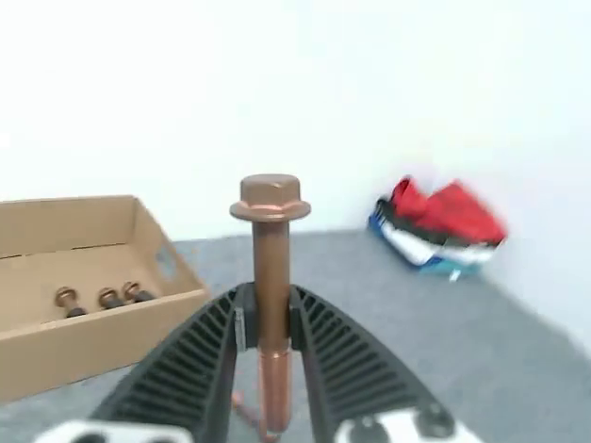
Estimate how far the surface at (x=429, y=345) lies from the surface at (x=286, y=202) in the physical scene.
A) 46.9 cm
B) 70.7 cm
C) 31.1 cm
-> A)
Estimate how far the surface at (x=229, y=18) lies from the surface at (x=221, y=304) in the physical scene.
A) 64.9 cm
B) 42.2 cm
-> B)
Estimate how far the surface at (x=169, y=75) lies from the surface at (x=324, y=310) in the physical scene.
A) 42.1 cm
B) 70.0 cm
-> A)
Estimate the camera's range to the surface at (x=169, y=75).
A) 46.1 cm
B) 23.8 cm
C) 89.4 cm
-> A)
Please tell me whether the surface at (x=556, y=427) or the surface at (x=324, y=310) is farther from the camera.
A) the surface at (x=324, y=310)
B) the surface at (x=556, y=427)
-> B)
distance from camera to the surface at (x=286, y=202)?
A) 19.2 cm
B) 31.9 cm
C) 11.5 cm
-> C)
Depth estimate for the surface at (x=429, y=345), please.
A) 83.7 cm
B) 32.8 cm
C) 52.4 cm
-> C)
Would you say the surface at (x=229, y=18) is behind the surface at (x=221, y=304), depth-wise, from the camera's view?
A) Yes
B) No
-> A)
